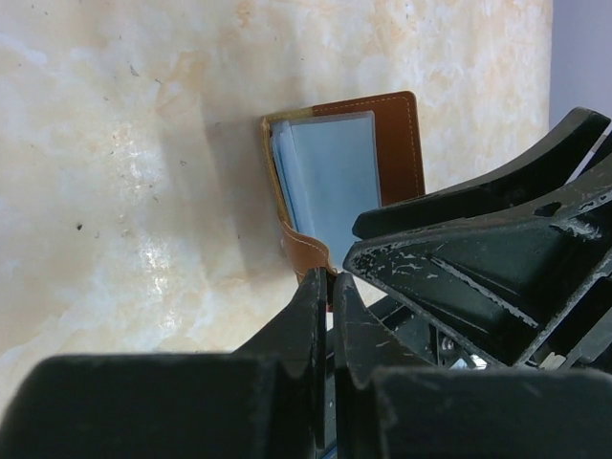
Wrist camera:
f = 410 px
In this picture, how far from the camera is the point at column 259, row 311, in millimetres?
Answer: Looks like 255 mm.
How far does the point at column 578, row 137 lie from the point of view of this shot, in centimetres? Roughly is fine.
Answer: Somewhere near 17 cm.
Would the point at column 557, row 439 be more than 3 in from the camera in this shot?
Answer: No
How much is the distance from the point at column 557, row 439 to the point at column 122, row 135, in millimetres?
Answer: Just about 198 mm.
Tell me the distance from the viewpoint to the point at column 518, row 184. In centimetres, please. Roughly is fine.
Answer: Roughly 18 cm from the viewpoint.
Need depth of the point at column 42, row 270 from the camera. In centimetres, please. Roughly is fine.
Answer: Maybe 17 cm.
